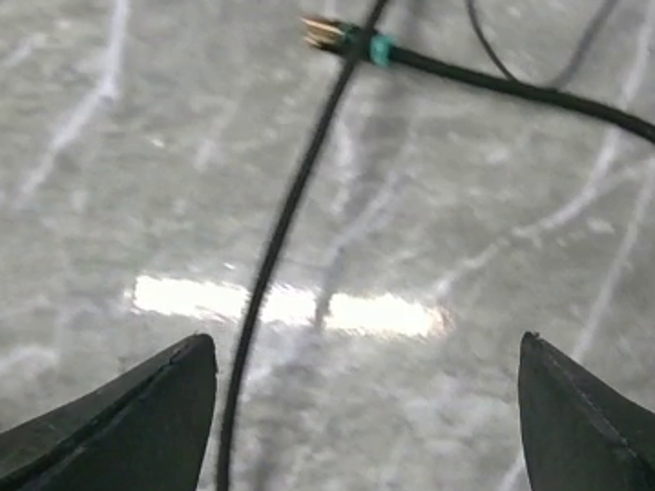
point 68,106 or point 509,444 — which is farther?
point 68,106

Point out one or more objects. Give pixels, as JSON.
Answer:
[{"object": "teal band", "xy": [380, 50]}]

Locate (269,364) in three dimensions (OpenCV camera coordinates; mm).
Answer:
(-24, 50, 303)

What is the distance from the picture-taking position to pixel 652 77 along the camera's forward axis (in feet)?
0.909

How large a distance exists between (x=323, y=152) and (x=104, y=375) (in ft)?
0.456

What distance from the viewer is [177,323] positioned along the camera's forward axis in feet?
1.052

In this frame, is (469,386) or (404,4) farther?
(404,4)

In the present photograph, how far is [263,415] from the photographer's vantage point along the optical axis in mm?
300

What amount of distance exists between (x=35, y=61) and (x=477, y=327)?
25.8 centimetres

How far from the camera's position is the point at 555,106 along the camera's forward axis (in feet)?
0.941

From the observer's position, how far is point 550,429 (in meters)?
0.114

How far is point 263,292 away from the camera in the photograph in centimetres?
27.9

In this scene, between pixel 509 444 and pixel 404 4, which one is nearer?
pixel 509 444

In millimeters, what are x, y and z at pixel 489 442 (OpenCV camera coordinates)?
(62, 76, 269)

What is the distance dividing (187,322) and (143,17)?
152 mm

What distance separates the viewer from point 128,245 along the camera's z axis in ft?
1.104

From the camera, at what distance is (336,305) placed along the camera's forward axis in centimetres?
29.9

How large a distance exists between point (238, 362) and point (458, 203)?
10.8 cm
